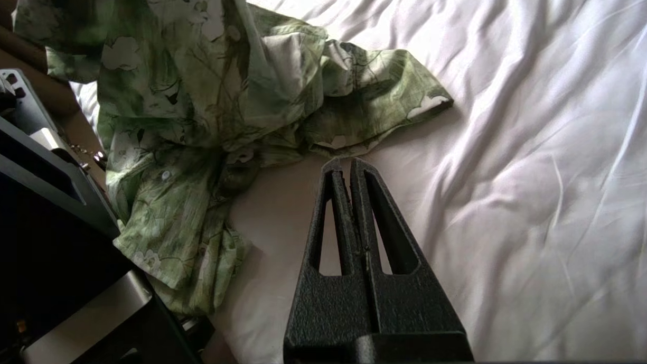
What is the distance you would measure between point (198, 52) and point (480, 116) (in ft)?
0.925

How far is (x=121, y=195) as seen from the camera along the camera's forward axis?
1.433ft

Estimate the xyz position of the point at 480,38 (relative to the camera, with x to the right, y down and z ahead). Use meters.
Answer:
(0.179, -0.163, 0.387)

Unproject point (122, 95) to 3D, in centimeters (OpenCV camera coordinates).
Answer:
(-21.9, -9.4, 36.9)

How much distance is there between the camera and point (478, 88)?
367mm

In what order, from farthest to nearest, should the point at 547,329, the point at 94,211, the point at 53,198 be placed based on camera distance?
1. the point at 94,211
2. the point at 53,198
3. the point at 547,329

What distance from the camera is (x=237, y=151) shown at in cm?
38.1

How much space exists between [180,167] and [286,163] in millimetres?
137

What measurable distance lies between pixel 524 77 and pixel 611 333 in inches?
9.93

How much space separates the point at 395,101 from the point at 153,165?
31.5cm

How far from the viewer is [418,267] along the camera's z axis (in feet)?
0.276

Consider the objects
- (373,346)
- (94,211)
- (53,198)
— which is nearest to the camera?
(373,346)

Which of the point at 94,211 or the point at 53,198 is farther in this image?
the point at 94,211

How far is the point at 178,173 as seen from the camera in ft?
1.378

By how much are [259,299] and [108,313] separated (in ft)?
0.608

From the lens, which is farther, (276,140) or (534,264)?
(276,140)

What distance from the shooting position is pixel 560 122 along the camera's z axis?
338 mm

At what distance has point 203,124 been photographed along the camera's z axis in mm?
326

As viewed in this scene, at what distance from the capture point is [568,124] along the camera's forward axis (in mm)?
335

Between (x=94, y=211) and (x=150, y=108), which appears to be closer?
(x=150, y=108)

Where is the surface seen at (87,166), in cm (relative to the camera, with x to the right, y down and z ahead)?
(-37.8, -2.5, 54.1)

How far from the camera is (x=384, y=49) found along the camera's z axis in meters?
0.418

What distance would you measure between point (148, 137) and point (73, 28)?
0.154 meters
